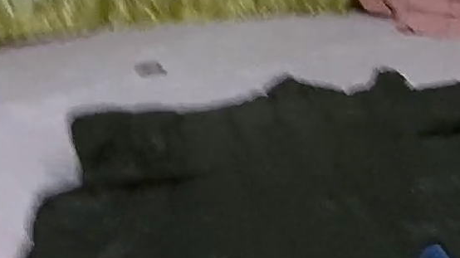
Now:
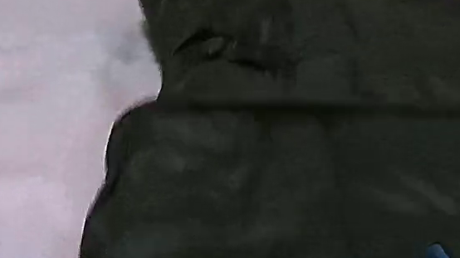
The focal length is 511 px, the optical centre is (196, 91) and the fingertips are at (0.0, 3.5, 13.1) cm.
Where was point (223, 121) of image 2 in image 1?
[101, 197]
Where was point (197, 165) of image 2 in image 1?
[78, 221]
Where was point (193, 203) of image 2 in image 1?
[71, 240]
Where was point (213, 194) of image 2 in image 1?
[85, 234]
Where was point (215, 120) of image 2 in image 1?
[96, 197]
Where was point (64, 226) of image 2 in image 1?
out of view
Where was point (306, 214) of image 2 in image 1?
[142, 240]
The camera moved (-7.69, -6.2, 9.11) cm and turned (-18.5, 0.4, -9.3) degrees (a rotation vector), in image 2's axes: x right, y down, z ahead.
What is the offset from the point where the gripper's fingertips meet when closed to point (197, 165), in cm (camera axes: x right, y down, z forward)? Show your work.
Same point in image 1: (78, 221)
Lens distortion: small
Without the rotation = (78, 221) rotated by (18.5, -0.4, 9.3) degrees = (71, 33)
Parallax in y = 33 − 165 = -132 px
Pixels from centre = 33 − 91 = -58 px
Depth = (focal length × move down − pixels from centre × move ahead) ÷ parallax = (511 × (-6.2) − (-58) × 9.11) ÷ (-132) = (-3168.2 − (-528.38)) ÷ (-132) = -2639.82 ÷ (-132) = 20.0 cm
Right of the camera = (x − centre x) × depth ÷ focal length = (197 − 196) × 20.0 ÷ 511 = 0.0 cm
Down from the camera = (y − centre y) × depth ÷ focal length = (165 − 91) × 20.0 ÷ 511 = 2.9 cm
Offset = (right, down, depth) − fingertips = (0.0, 2.9, 20.0) − (0.0, 3.5, 13.1) = (0.0, -0.6, 6.9) cm
Is that point where the fingertips would close? no
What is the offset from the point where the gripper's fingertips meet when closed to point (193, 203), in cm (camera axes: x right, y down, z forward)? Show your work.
Same point in image 1: (71, 240)
Lens distortion: large, but it mostly cancels out here
Without the rotation = (71, 240) rotated by (18.5, -0.4, 9.3) degrees = (63, 50)
Parallax in y = 50 − 203 = -153 px
Pixels from centre = 50 − 91 = -41 px
Depth = (focal length × move down − pixels from centre × move ahead) ÷ parallax = (511 × (-6.2) − (-41) × 9.11) ÷ (-153) = (-3168.2 − (-373.51)) ÷ (-153) = -2794.69 ÷ (-153) = 18.3 cm
Right of the camera = (x − centre x) × depth ÷ focal length = (193 − 196) × 18.3 ÷ 511 = -0.1 cm
Down from the camera = (y − centre y) × depth ÷ focal length = (203 − 91) × 18.3 ÷ 511 = 4.0 cm
Offset = (right, down, depth) − fingertips = (-0.1, 4.0, 18.3) − (0.0, 3.5, 13.1) = (-0.1, 0.5, 5.2) cm
Is that point where the fingertips would close? no
